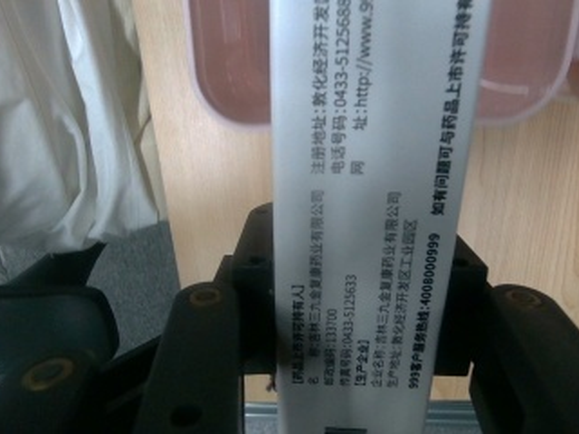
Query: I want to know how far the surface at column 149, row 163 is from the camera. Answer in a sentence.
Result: It's about 354 millimeters away.
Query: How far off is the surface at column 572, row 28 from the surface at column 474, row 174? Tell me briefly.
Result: Best guess: 164 millimeters.
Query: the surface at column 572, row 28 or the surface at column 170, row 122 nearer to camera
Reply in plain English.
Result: The surface at column 572, row 28, by the look of it.
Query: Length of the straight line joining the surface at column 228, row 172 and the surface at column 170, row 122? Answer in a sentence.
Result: I get 58 millimeters.
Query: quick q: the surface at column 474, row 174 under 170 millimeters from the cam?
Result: no
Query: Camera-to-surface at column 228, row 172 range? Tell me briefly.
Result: 316 millimeters, roughly.
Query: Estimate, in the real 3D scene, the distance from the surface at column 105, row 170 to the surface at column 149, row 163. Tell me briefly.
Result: Roughly 36 millimeters.
